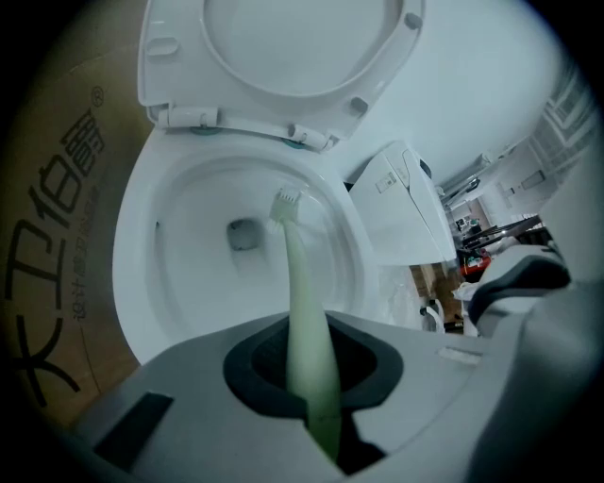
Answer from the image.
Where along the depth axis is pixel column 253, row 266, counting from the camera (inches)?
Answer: 12.8 in
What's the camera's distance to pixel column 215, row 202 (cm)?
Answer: 25.6 cm
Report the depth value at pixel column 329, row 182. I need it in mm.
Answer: 267 mm
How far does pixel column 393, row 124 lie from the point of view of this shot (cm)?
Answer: 48.6 cm
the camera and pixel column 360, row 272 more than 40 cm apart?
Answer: No
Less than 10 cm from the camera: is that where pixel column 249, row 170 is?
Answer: No
